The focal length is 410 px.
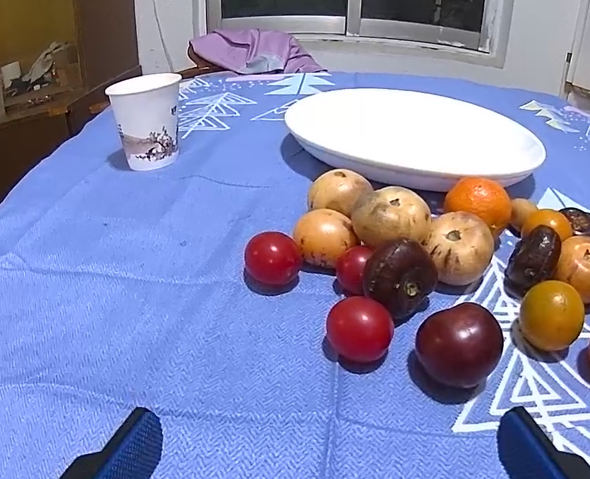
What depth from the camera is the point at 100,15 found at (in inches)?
41.86

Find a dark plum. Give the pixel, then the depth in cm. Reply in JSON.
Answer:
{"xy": [458, 345], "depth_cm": 15.5}

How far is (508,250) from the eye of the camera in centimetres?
26.1

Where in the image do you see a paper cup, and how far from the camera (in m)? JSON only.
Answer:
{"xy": [142, 129], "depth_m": 0.351}

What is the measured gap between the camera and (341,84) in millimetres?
614

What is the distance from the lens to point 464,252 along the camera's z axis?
0.215m

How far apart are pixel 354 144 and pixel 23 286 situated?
1.045 ft

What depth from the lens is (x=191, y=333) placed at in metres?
0.200

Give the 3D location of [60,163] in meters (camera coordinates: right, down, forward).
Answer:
(-0.260, -0.092, 0.398)

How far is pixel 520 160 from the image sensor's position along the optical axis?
35.7 centimetres

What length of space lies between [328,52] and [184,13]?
559mm

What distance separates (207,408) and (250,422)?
0.067 feet

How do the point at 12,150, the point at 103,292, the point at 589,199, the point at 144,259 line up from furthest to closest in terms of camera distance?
1. the point at 12,150
2. the point at 589,199
3. the point at 144,259
4. the point at 103,292

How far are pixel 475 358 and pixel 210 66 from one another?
1245 mm

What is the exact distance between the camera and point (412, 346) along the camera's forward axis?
0.626ft

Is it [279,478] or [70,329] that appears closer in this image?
[279,478]

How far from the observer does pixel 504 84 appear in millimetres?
1385

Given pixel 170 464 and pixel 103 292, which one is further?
pixel 103 292

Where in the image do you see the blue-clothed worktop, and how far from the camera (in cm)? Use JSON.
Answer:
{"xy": [102, 325], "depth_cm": 20.4}

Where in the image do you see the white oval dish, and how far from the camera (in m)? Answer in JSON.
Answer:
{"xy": [415, 140], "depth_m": 0.414}

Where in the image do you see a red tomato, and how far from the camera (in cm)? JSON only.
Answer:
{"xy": [359, 329], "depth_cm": 17.5}

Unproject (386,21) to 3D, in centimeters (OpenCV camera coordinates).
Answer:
(33.1, -86.2, 140.7)
